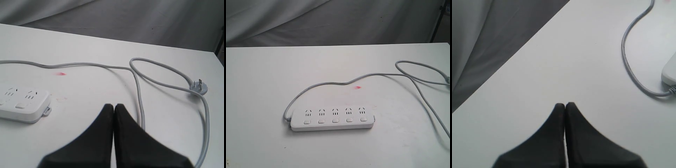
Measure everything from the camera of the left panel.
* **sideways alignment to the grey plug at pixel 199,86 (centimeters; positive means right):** +21.7
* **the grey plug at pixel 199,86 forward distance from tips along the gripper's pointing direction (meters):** 0.287
